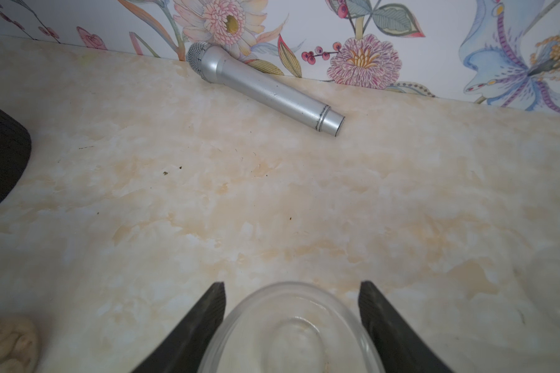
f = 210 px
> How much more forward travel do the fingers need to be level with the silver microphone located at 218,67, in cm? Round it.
about 25 centimetres
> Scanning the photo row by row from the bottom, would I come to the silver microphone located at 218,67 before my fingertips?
no
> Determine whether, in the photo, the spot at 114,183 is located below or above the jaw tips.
above
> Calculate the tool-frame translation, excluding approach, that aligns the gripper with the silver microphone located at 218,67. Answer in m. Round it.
left by 0.10 metres / up by 0.09 metres
